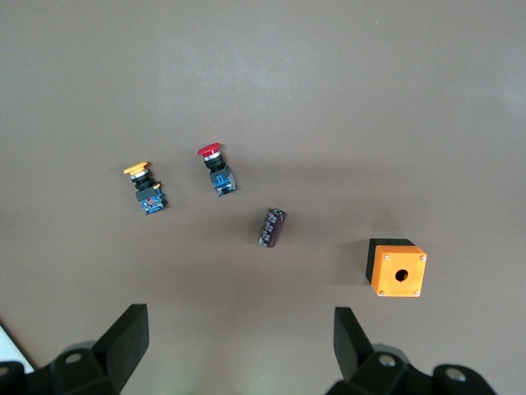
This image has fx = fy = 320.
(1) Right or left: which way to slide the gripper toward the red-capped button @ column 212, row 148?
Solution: For the red-capped button @ column 212, row 148, it's left.
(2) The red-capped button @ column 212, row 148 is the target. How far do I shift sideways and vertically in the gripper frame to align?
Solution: Shift 6.6 cm left and 9.8 cm up.
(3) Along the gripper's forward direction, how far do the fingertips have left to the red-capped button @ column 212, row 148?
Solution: Estimated 33.4 cm.
